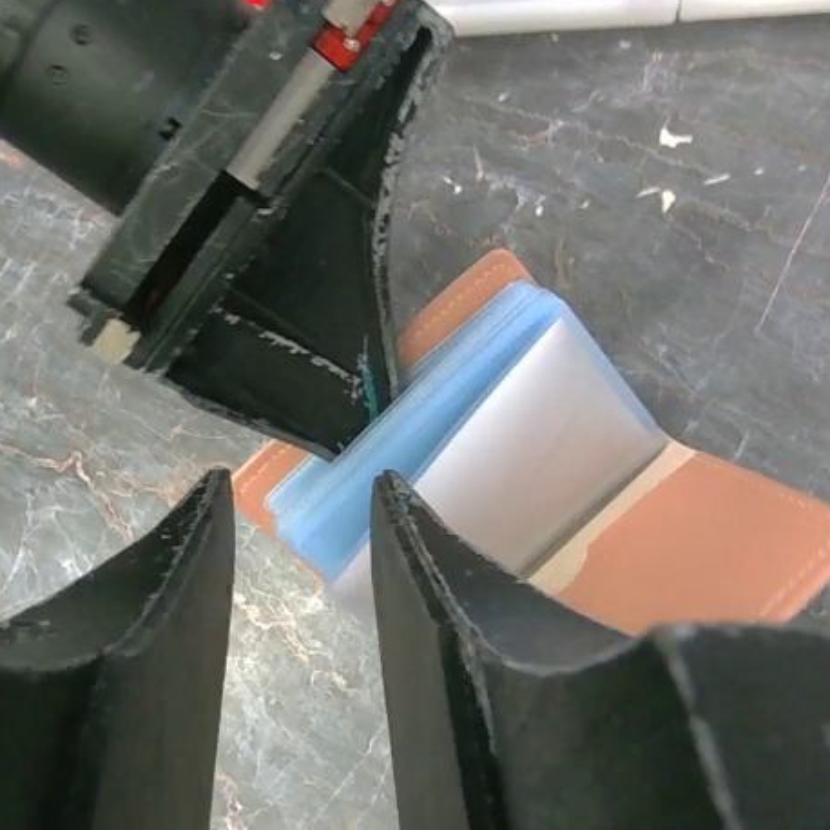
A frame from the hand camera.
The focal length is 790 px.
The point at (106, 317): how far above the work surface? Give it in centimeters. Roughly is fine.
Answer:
13 cm
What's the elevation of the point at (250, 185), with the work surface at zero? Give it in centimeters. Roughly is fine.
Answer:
13 cm
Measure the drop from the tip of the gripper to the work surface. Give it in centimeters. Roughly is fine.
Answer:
11 cm
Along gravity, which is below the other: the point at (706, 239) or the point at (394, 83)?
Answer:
The point at (706, 239)
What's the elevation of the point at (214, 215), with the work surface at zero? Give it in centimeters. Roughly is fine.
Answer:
12 cm
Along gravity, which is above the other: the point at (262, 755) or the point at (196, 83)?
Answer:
The point at (196, 83)
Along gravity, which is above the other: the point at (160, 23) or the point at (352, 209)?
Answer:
The point at (160, 23)
